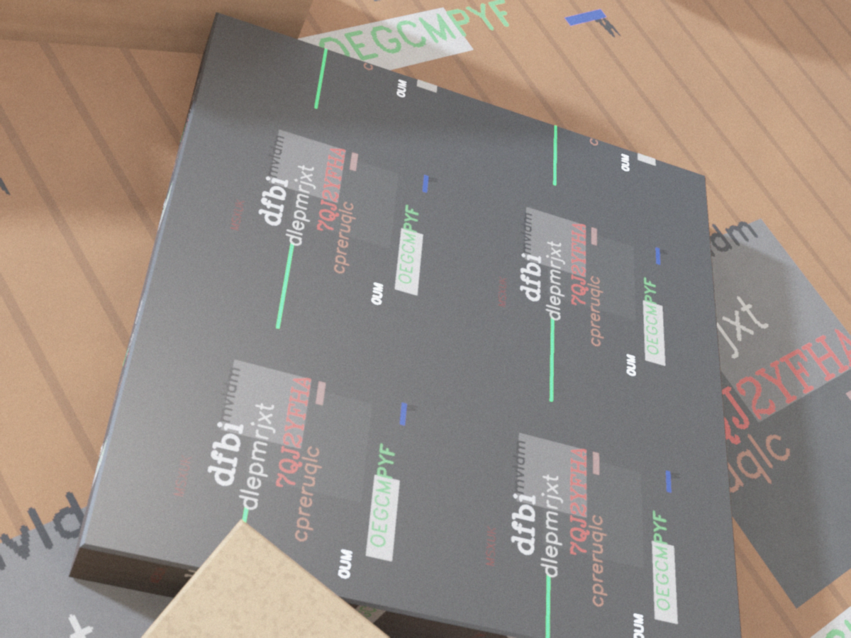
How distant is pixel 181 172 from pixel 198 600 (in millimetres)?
136

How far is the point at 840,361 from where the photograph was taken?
1.350 feet

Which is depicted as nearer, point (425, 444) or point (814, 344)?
point (425, 444)

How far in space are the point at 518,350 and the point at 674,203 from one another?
9.2 centimetres

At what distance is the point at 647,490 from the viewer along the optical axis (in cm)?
32.5

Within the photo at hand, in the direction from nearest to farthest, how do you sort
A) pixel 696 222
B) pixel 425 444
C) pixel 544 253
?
1. pixel 425 444
2. pixel 544 253
3. pixel 696 222

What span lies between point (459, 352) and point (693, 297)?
3.48 inches

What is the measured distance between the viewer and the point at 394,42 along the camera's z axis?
0.411 m

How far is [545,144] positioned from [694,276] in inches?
2.51

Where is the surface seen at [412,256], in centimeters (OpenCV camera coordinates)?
(-0.4, -1.8, 33.7)

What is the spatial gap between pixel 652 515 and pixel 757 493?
6.2 centimetres

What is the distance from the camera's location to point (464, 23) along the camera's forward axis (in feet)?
1.411

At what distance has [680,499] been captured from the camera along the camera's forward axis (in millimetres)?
327

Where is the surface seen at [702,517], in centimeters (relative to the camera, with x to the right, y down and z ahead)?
(7.7, 5.5, 32.7)

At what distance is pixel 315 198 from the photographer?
0.334 metres

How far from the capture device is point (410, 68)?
408 mm

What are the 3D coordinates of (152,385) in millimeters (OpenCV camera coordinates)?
(-66, 16, 286)

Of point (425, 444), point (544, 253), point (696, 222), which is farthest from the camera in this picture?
point (696, 222)

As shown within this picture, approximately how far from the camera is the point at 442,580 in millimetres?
288

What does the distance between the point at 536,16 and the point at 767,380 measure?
0.534 feet

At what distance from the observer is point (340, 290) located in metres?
0.321
